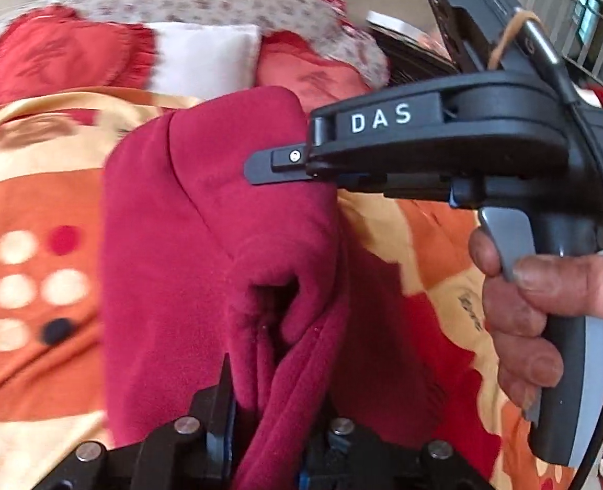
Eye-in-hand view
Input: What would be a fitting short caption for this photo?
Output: Grippers handling red fleece fabric
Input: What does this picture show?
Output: A hand holds a black gripper tool that pinches a piece of dark red fleece above a colorful bed, while another gripper holds the fabric from below.
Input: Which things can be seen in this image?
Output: Dark red fleece fabric, black grippers, a hand, pillows and patterned bedding.
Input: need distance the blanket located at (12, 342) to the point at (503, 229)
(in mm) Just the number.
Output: 303
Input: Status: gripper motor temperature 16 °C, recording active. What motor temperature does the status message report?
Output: 16 °C
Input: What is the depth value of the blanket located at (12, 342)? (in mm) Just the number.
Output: 161
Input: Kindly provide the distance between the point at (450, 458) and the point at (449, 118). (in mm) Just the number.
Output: 84
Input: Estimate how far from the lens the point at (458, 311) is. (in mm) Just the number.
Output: 352
